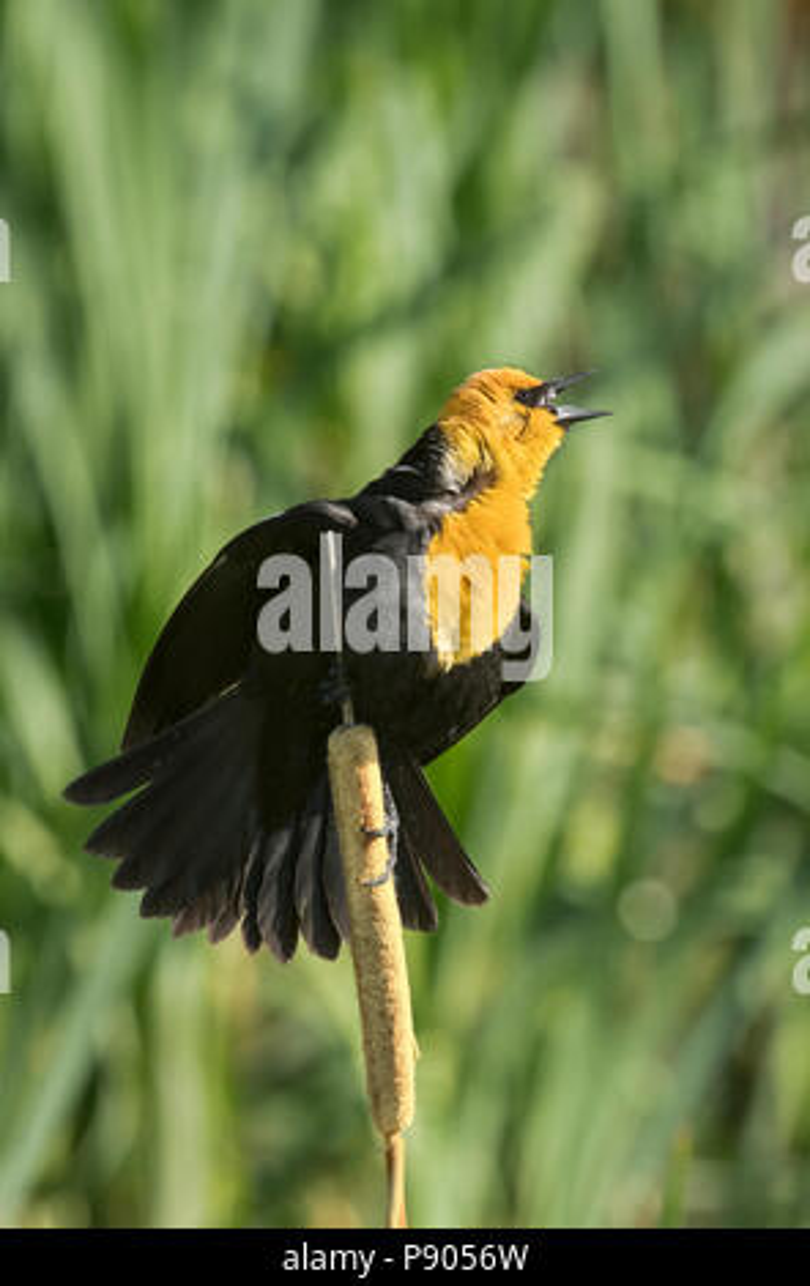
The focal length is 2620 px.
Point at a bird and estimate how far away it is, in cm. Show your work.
Location: (288, 701)
Edges: (173, 931), (578, 373)
Size in pixels = sqrt((578 - 173)**2 + (931 - 373)**2) = 689 px
Real size ~ 24.7 cm
Depth = focal length * real size / size in pixels = 2620 * 24.7 / 689 = 93.9 cm
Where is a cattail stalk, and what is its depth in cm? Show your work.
Location: (376, 939)
Edges: (332, 540), (403, 1224)
Size in pixels = sqrt((403 - 332)**2 + (1224 - 540)**2) = 688 px
Real size ~ 22.6 cm
Depth = focal length * real size / size in pixels = 2620 * 22.6 / 688 = 86.1 cm
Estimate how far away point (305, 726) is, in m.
1.008
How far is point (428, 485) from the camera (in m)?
0.886
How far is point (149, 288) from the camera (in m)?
1.276
